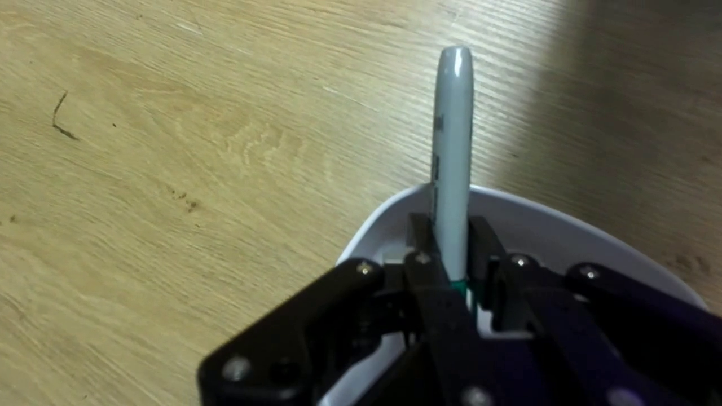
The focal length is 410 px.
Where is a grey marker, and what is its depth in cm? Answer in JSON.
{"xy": [454, 75], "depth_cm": 15.6}
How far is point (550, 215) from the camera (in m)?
0.188
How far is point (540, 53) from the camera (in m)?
0.265
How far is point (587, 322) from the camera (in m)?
0.092
